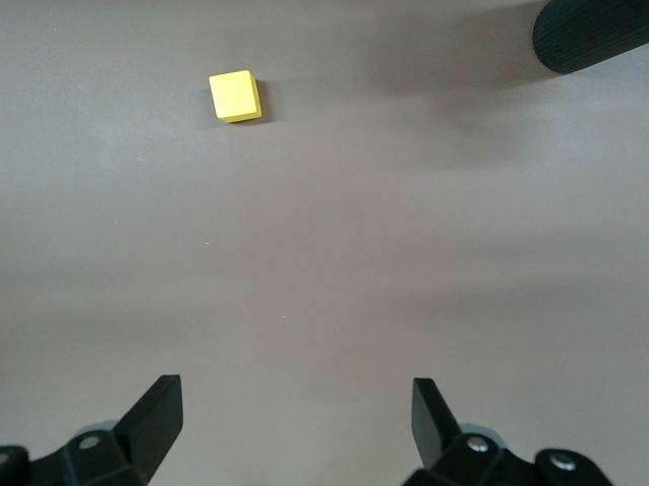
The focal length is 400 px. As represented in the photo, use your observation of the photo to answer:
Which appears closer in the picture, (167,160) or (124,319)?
(167,160)

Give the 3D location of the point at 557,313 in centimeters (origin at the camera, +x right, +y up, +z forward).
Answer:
(34.3, -10.4, 57.1)

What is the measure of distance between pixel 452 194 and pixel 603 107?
227 mm

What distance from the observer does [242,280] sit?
570 mm

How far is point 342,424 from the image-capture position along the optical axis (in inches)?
24.15

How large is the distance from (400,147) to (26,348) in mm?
630

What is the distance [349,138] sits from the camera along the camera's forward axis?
1.739 ft

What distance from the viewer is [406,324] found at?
22.80 inches

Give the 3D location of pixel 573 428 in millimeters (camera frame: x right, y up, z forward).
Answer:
(390, -291, 608)

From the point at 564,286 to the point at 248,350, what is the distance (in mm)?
472

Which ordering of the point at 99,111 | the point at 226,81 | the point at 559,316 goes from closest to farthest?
the point at 226,81, the point at 99,111, the point at 559,316

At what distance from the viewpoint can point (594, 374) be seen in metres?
0.589

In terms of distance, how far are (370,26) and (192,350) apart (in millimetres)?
518

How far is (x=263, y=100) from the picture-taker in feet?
1.715

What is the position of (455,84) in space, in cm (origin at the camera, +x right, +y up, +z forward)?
(17.2, 20.8, 51.4)

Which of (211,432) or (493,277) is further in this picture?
(211,432)

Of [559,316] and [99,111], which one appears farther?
[559,316]

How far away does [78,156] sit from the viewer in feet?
1.770

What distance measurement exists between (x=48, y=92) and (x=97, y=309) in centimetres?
30.8

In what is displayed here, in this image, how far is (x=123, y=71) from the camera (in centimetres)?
51.8

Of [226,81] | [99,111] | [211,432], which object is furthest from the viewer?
[211,432]

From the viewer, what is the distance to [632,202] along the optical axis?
0.539 m
